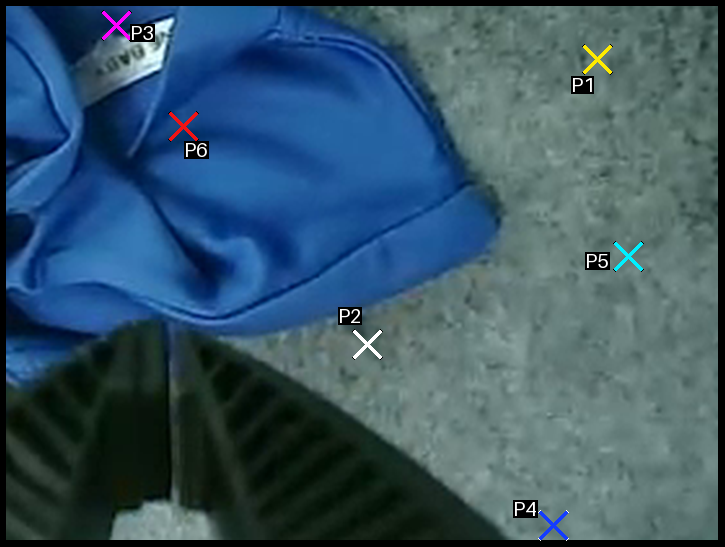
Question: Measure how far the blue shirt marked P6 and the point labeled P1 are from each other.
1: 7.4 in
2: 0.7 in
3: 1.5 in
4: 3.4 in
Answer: 4

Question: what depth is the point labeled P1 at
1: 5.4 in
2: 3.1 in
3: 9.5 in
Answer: 3

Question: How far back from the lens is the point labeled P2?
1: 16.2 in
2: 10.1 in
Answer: 2

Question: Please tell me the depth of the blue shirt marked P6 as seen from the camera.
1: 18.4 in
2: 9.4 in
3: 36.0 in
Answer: 2

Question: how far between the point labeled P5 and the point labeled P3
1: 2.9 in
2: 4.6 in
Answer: 2

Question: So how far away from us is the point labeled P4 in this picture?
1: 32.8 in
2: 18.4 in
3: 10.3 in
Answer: 3

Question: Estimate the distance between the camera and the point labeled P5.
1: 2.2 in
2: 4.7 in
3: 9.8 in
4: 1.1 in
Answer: 3

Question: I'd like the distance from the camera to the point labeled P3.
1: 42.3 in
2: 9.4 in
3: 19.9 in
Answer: 2

